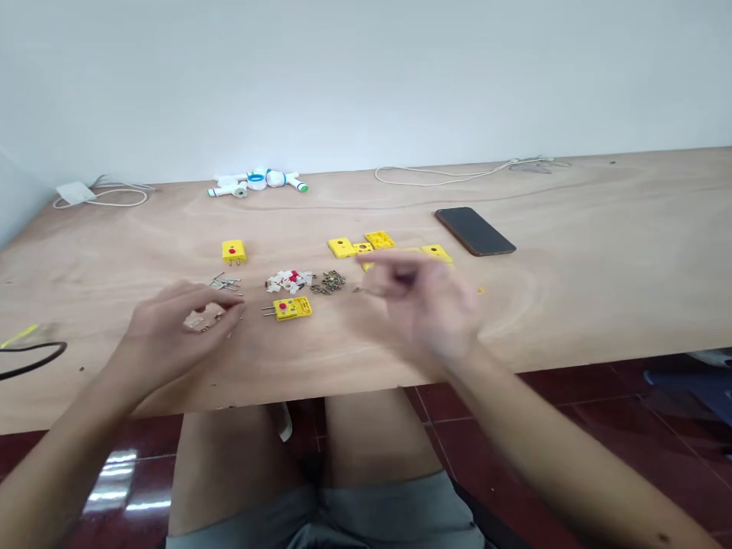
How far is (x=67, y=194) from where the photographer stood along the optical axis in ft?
1.14

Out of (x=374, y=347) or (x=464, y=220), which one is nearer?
(x=374, y=347)

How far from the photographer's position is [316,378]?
26.9 centimetres

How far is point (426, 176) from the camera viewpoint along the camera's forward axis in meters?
0.63

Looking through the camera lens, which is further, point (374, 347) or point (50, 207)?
point (50, 207)

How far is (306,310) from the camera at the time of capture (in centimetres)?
31.4

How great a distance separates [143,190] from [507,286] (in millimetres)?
726

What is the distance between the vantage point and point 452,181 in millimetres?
632

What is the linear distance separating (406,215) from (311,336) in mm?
357

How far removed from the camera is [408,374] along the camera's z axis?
29.4cm

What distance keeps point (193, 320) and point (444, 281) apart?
0.983 feet

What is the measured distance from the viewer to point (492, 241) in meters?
0.48

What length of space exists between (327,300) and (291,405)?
85.2 centimetres

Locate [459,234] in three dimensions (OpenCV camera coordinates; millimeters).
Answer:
(156, -94, 481)

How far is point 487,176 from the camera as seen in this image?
661mm

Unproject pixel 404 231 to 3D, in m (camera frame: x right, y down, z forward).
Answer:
(0.063, -0.102, 0.468)

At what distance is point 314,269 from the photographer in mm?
370

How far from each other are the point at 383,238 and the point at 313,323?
0.757ft

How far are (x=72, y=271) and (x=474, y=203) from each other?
76.2 centimetres

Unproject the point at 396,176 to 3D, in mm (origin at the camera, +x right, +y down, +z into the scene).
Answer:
(66, -308, 611)
